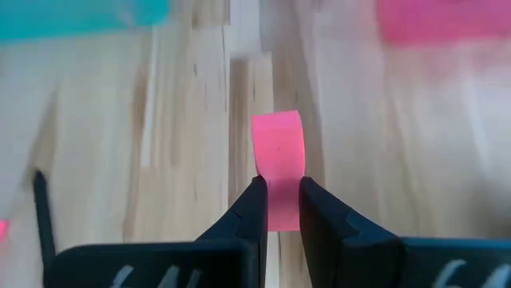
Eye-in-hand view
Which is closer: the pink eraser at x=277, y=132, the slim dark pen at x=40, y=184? the pink eraser
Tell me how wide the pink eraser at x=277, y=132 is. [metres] 0.017m
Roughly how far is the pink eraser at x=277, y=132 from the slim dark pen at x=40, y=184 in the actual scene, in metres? 0.272m
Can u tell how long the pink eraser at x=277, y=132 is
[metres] 0.046m
